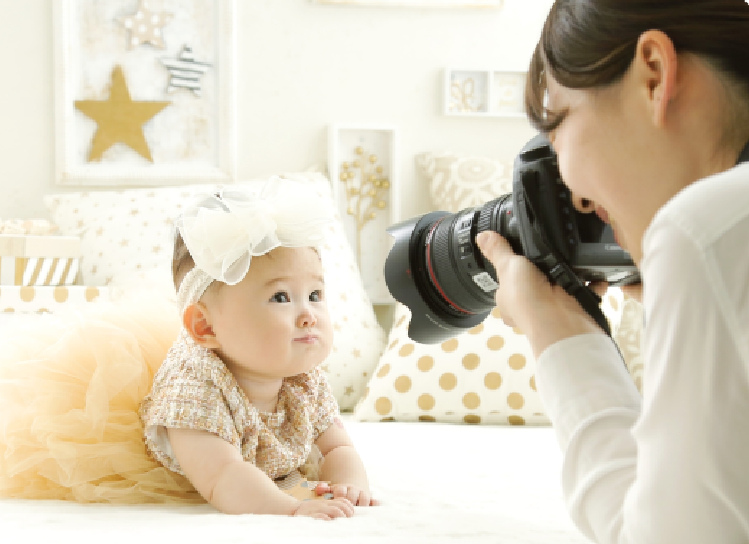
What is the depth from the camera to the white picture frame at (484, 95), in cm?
226.0
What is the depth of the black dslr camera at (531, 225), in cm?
80.1
